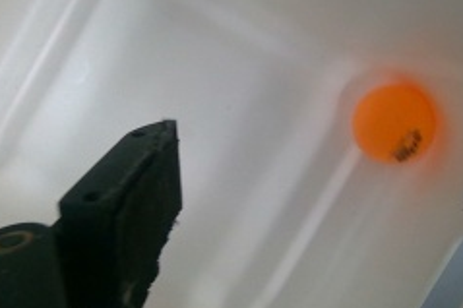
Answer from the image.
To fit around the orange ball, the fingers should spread 4 cm.
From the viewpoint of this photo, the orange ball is 23 cm away.
